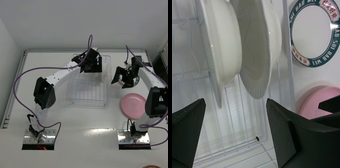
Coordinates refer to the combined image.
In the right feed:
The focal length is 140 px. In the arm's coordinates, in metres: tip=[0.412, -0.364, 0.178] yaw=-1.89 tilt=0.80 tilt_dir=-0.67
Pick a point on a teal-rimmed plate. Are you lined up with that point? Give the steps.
Teal-rimmed plate: pixel (315, 33)
Spot straight below the gripper: (213, 83)
Offset right in the image ≈ 0.267 m
Offset up in the image ≈ 0.123 m
Image right, in the arm's axes = (cos(yaw), sin(yaw)) = (cos(-1.89), sin(-1.89)) = (-0.314, -0.949)
Image up, in the arm's axes = (-sin(yaw), cos(yaw)) = (0.949, -0.314)
Move = offset right × image right + offset up × image up = 0.267 × (-0.314, -0.949) + 0.123 × (0.949, -0.314) = (0.033, -0.292) m
Target = tip + move = (0.412, -0.364) + (0.033, -0.292) = (0.445, -0.656) m
Distance to move = √(0.033² + (-0.292)²) = 0.294 m
Lined up (within 0.02 m)? 0.294 ≥ 0.02, so no
